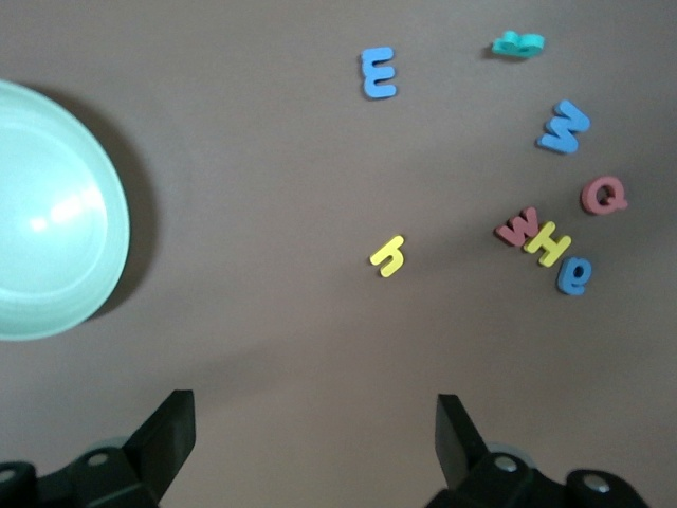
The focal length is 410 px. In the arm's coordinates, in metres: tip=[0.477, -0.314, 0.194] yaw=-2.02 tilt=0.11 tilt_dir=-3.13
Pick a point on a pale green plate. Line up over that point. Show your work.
Pale green plate: pixel (65, 217)
Going straight down, the gripper lands at: (319, 287)
Gap right in the image ~ -0.205 m
Gap up in the image ~ 0.068 m
Image right, in the arm's axes = (cos(yaw), sin(yaw)) = (cos(-2.02), sin(-2.02)) = (-0.434, -0.901)
Image up, in the arm's axes = (-sin(yaw), cos(yaw)) = (0.901, -0.434)
Move = gap right * image right + gap up * image up = -0.205 * (-0.434, -0.901) + 0.068 * (0.901, -0.434) = (0.150, 0.155) m
Goal = tip + move = (0.477, -0.314) + (0.150, 0.155) = (0.627, -0.159) m
Length of the move = sqrt(0.150**2 + 0.155**2) = 0.216 m
Lined up to begin with (within 0.02 m)? 0.216 >= 0.02, so no
